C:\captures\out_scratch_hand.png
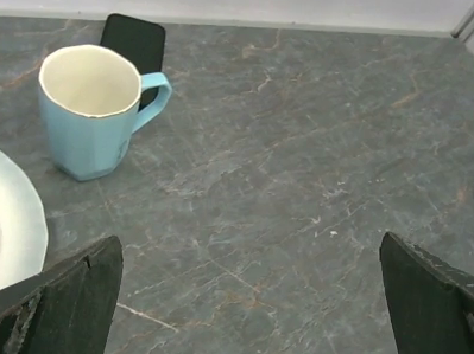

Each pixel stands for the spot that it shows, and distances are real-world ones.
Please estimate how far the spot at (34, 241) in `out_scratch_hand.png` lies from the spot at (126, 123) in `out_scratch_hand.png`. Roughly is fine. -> roughly 120 millimeters
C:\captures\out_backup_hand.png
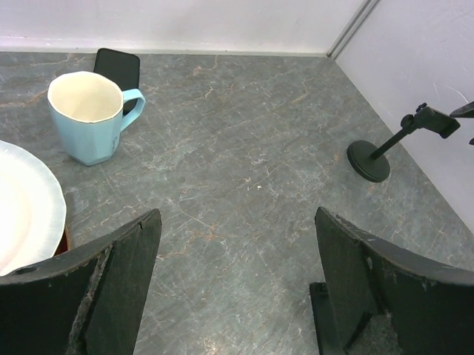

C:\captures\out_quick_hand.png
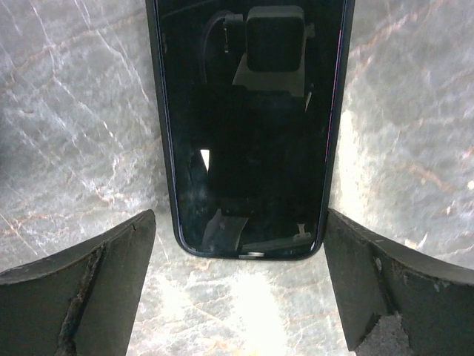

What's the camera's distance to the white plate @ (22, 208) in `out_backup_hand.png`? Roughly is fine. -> roughly 313 millimeters
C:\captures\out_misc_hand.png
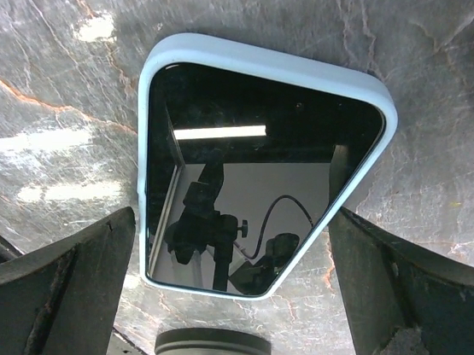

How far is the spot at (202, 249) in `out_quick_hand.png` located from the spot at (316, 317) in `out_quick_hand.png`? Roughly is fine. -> roughly 91 millimeters
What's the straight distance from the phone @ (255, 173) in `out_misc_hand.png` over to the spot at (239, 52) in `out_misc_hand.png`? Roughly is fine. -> roughly 44 millimeters
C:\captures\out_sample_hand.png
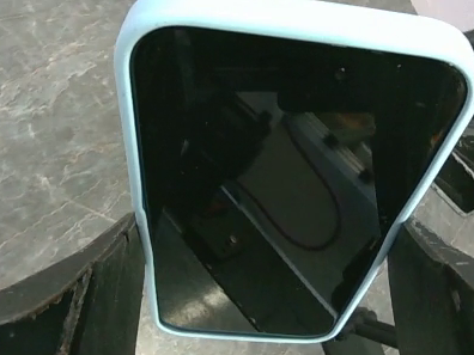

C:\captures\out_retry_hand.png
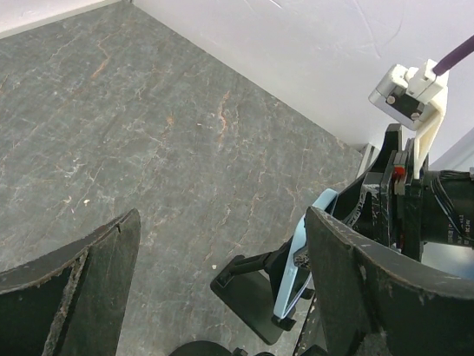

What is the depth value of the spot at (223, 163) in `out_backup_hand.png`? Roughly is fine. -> roughly 517 millimeters
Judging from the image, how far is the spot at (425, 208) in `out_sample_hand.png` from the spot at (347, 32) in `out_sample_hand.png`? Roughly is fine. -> roughly 582 millimeters
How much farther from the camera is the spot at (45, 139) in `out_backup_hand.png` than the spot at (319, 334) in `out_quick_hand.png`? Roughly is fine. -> 225 millimeters
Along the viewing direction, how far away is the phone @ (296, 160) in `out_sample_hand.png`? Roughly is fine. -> roughly 115 millimeters
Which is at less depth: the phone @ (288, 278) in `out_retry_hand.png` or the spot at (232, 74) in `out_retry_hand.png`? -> the phone @ (288, 278) in `out_retry_hand.png`
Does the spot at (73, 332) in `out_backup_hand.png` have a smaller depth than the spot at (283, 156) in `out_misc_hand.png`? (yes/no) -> yes
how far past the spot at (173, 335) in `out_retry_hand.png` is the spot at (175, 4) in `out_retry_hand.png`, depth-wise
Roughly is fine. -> roughly 420 millimeters
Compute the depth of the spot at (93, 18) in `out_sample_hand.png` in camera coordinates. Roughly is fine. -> roughly 439 millimeters
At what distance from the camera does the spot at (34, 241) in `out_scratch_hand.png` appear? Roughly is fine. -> roughly 352 millimeters
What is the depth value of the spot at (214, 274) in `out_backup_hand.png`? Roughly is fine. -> roughly 406 millimeters
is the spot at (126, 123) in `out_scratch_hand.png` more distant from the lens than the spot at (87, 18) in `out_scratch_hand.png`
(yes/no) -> no
